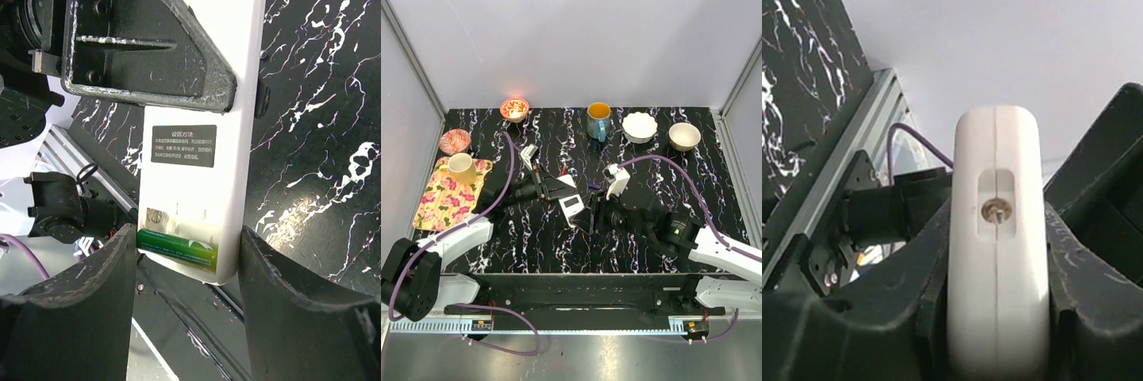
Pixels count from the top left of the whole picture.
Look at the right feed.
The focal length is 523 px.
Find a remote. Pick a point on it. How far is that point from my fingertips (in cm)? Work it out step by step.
Where the fingertips would meet: pixel (998, 210), depth: about 14.9 cm
Remote: pixel (1000, 245), depth: about 8.4 cm
Ahead = object depth - fingertip depth = 8.4 - 14.9 = -6.5 cm
Right of the fingertips: about 0.1 cm
Down from the fingertips: about -0.3 cm
Total distance = sqrt(ahead^2 + right^2 + down^2) = sqrt((-6.5)^2 + 0.1^2 + (-0.3)^2) = 6.5 cm
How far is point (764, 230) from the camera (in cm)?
44.1
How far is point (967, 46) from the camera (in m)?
0.786
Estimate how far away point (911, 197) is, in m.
0.524
